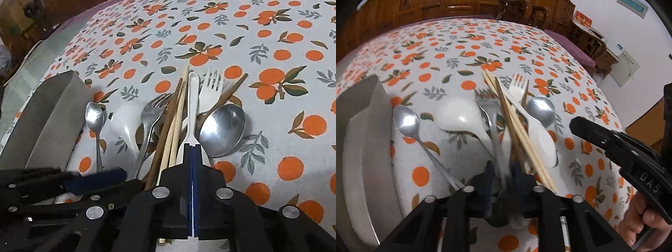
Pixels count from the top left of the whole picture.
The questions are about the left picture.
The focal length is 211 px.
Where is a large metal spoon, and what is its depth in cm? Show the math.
Location: (221, 130)
Endpoints: (209, 116), (236, 144)
Size in pixels = √((236 - 209)² + (144 - 116)²) = 39 px
Actual size ≈ 3.2 cm
Distance = focal length · actual size / size in pixels = 211 · 3.2 / 39 = 17.3 cm
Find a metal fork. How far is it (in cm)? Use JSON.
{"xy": [154, 113], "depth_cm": 20.9}
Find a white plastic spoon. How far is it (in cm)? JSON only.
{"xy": [193, 104], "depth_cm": 20.9}
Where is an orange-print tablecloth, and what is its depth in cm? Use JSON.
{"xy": [329, 81], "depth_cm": 17.8}
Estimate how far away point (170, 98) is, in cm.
23.2
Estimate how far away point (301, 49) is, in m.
0.219
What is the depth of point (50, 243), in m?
0.045
